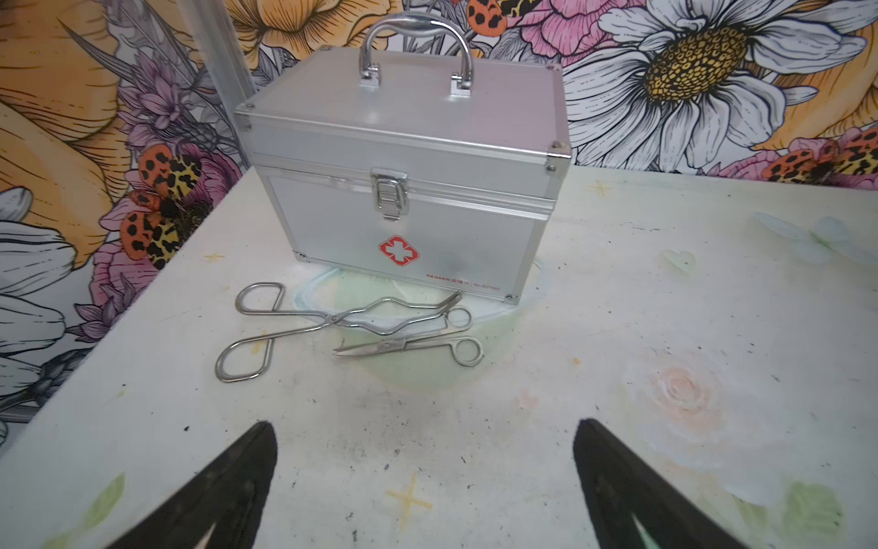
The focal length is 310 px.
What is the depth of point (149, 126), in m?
0.375
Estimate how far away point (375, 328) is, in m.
0.295
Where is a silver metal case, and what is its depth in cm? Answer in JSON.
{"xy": [413, 178], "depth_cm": 23.8}
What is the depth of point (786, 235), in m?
0.386
